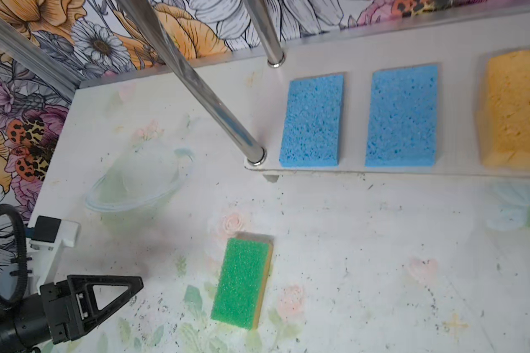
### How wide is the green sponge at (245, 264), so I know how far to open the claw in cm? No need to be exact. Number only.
7

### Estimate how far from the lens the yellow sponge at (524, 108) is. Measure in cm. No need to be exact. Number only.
27

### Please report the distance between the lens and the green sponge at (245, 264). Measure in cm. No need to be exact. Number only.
41

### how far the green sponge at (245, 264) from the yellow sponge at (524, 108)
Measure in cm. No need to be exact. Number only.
36

